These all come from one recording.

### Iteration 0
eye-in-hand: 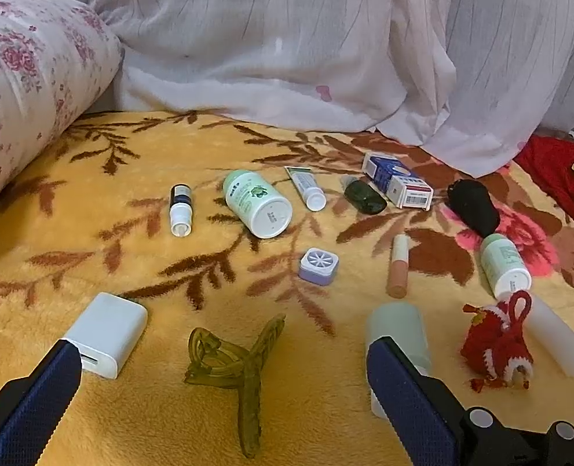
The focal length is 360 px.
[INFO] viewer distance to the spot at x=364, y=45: 53.4 cm.
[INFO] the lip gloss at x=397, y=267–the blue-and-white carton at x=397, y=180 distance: 14.5 cm.
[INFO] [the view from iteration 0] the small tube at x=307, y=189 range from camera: 40.5 cm.
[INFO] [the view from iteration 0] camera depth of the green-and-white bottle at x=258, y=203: 32.6 cm.

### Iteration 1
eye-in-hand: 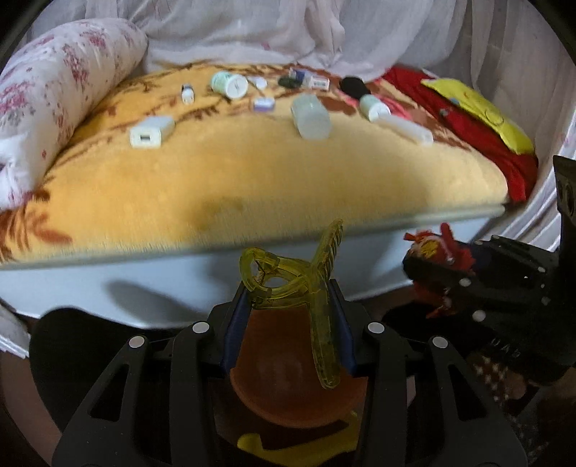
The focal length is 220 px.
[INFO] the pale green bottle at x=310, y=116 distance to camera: 20.4 cm.

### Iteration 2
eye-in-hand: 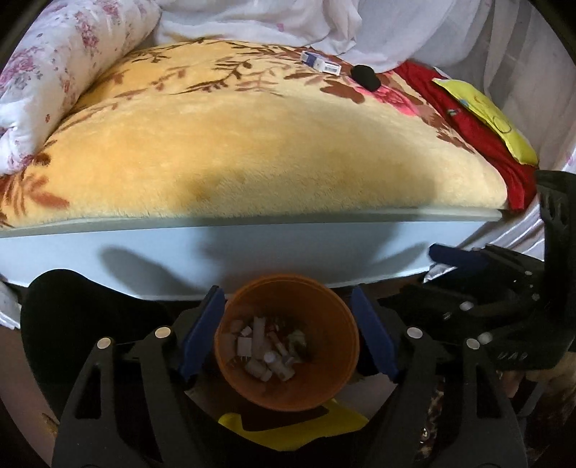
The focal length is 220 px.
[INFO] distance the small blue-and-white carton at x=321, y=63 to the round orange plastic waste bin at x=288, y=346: 68.2 cm.
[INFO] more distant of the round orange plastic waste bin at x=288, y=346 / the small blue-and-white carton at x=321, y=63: The round orange plastic waste bin.
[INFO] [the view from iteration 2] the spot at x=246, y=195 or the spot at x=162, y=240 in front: The spot at x=246, y=195.
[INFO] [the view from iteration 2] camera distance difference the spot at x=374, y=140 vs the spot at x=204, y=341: 13.2 cm.
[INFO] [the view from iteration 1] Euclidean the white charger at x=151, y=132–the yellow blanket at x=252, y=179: 12.8 cm.
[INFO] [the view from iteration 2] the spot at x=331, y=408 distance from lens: 37.1 cm.
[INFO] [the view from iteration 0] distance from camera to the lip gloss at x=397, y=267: 33.5 cm.
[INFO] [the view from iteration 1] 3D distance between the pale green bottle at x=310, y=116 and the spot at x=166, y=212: 16.5 cm.
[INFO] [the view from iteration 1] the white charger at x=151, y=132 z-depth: 18.1 cm.
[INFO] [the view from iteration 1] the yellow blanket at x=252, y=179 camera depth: 18.1 cm.
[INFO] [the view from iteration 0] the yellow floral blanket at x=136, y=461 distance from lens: 14.3 cm.
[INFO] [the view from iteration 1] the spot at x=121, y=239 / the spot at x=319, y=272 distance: 16.8 cm.
